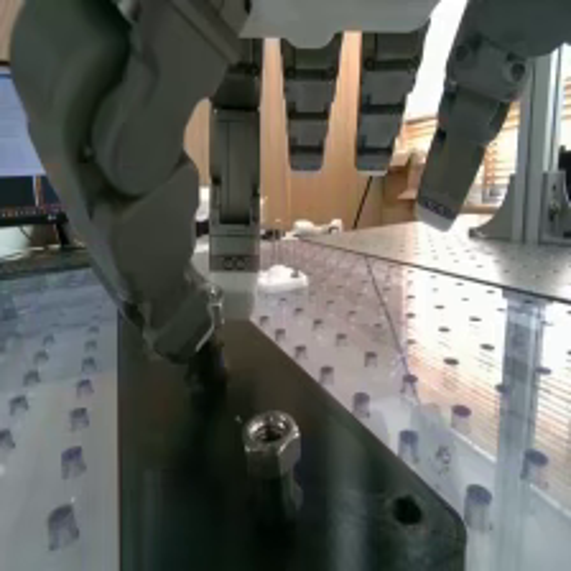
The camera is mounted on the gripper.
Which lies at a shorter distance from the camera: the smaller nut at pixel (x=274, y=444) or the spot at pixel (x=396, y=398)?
The smaller nut at pixel (x=274, y=444) is closer.
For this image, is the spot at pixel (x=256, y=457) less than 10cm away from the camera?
Yes.
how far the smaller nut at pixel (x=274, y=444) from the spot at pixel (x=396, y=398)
About 7.0cm, straight-line.
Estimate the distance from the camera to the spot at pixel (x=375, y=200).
Maybe 334.7cm.
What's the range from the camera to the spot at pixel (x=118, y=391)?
Somewhere near 13.3cm.
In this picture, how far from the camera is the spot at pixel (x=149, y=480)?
9.1cm from the camera.
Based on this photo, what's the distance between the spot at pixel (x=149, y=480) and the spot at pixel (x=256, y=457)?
Best guess: 3.5cm.
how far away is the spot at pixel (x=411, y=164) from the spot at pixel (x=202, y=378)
Estimated: 320.7cm.
